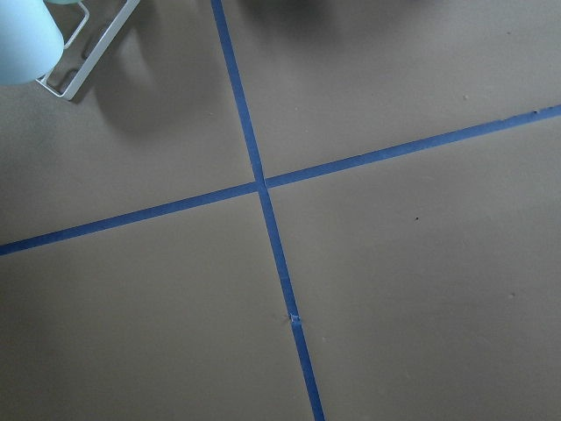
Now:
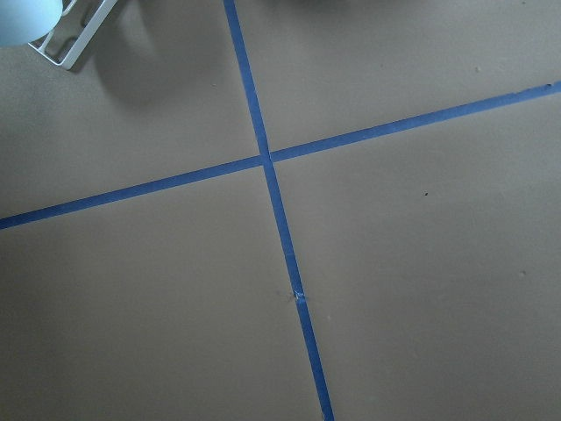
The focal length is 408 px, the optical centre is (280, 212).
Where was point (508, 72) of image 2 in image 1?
[495, 100]
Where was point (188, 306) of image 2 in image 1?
[185, 329]
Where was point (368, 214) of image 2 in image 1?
[361, 238]
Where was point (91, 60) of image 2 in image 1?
[91, 91]
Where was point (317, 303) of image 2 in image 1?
[312, 326]
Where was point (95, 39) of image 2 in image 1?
[95, 71]
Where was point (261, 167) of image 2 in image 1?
[256, 194]
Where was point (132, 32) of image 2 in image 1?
[131, 64]
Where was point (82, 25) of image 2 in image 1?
[83, 58]
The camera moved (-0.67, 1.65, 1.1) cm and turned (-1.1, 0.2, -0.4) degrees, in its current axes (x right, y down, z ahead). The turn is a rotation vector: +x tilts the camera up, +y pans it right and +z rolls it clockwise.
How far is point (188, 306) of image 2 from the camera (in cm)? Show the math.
Same point in image 1: (185, 329)
Lens distortion: small
Without the rotation = (185, 329) rotated by (1.1, -0.2, 0.4) degrees = (183, 320)
Disparity in y = 320 - 306 = 14 px
Pixels from centre = 320 - 212 = 108 px
Depth = (focal length × move down - pixels from centre × move ahead) / disparity = (408 × 1.65 - 108 × 1.1) / 14 = (673.2 - 118.8) / 14 = 554.4 / 14 = 39.6 cm
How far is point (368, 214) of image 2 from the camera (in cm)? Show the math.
Same point in image 1: (361, 238)
Lens distortion: small
Without the rotation = (361, 238) rotated by (1.1, -0.2, 0.4) degrees = (359, 231)
Disparity in y = 231 - 214 = 17 px
Pixels from centre = 231 - 212 = 19 px
Depth = (focal length × move down - pixels from centre × move ahead) / disparity = (408 × 1.65 - 19 × 1.1) / 17 = (673.2 - 20.9) / 17 = 652.3 / 17 = 38.4 cm
